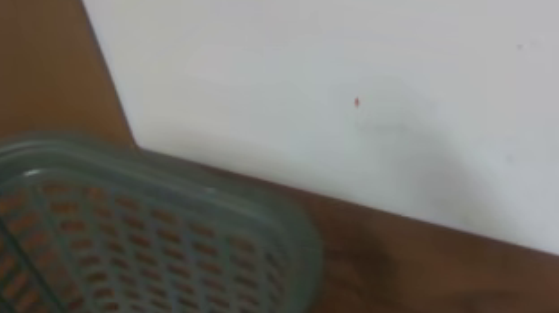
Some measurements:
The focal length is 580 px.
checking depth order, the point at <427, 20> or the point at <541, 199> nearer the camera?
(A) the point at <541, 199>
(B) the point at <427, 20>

B

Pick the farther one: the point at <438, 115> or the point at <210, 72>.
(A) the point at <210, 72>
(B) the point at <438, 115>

A

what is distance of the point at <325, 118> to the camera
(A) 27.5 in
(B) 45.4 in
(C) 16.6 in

A

